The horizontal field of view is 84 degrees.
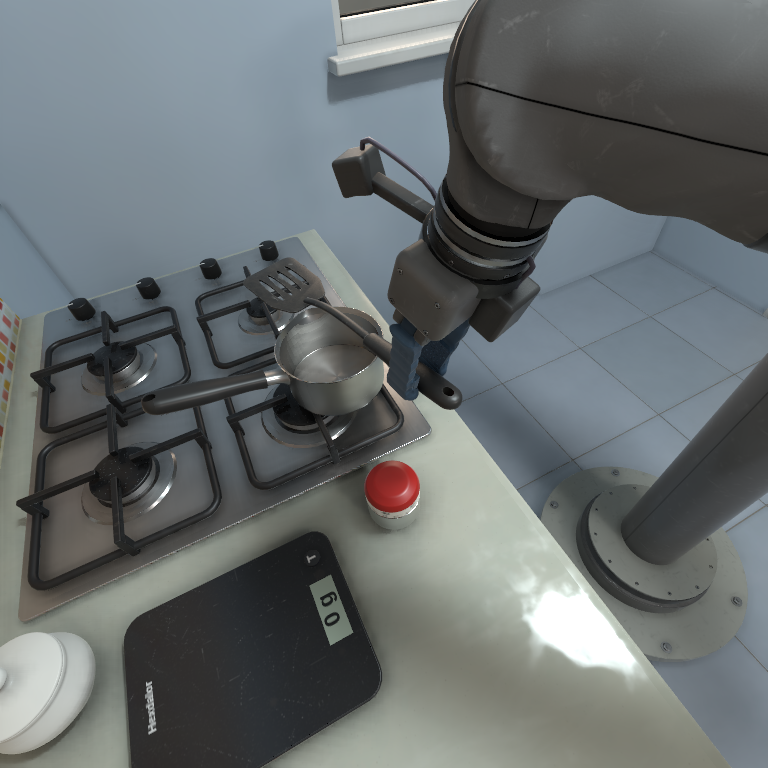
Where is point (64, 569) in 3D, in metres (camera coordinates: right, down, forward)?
(-0.364, 0.211, 0.482)

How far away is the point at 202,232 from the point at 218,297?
1.600ft

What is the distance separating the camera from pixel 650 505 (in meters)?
1.011

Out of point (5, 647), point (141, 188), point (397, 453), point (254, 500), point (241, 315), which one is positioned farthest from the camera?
point (141, 188)

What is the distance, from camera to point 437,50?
106.9cm

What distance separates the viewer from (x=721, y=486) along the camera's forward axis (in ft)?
2.659

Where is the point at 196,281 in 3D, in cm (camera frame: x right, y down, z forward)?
(-37.1, -20.3, 83.9)

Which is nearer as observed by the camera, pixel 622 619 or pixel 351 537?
pixel 351 537

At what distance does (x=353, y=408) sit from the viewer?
539mm

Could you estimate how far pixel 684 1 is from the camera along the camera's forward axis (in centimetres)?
12.9

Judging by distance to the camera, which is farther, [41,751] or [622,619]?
[622,619]

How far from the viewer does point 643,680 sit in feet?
1.259

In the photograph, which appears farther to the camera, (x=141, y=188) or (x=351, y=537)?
(x=141, y=188)

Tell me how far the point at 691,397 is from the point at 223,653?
5.907ft

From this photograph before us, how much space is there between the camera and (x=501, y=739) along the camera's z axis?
0.364 m

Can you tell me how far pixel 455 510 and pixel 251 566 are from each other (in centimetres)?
23.7

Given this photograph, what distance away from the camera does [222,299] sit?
79.4 centimetres

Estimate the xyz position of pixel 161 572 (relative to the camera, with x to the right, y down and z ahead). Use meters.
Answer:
(-0.251, 0.213, 0.478)

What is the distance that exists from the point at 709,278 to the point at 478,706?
7.701ft

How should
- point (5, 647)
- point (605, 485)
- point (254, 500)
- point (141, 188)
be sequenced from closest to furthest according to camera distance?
point (5, 647) → point (254, 500) → point (141, 188) → point (605, 485)

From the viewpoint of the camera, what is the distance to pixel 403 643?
1.364 ft

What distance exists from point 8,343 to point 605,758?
0.995m

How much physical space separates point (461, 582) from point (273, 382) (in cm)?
31.1
